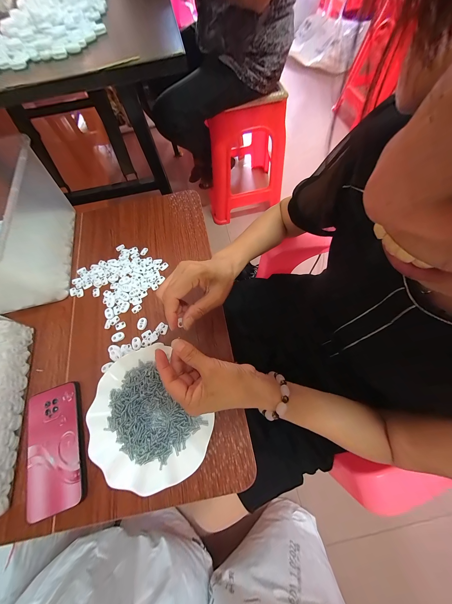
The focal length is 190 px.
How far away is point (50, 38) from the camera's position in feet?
0.972

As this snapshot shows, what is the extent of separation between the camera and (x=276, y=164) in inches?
34.95

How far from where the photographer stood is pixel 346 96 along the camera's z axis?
1.304m

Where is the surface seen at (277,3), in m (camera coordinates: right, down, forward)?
(0.136, -0.778, 0.502)

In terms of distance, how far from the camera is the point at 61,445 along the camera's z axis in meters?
0.289

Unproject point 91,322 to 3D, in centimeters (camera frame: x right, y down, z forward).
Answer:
(-25.9, 3.9, 37.1)

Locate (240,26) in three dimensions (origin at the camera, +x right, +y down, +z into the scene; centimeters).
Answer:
(3.9, -73.0, 51.1)

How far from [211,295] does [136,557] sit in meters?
0.626

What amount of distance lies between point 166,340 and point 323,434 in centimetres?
27.1

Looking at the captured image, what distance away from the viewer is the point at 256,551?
49.7 cm

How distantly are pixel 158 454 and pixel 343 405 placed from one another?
0.270 m

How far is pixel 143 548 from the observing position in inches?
17.49

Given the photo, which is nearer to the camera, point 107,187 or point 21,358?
point 21,358

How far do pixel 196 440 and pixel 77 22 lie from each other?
0.676 m

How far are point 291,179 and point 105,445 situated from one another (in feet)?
8.295

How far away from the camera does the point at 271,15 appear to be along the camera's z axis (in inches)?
20.21

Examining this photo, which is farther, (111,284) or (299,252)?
(299,252)

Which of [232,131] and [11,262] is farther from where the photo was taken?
[232,131]

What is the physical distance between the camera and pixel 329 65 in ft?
5.176

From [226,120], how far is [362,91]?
4.289 ft

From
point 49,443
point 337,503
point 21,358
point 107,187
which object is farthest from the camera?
point 337,503

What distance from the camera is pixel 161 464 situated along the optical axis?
269 mm

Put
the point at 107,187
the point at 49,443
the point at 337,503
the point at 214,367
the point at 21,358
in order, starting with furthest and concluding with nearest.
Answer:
the point at 337,503, the point at 107,187, the point at 21,358, the point at 49,443, the point at 214,367
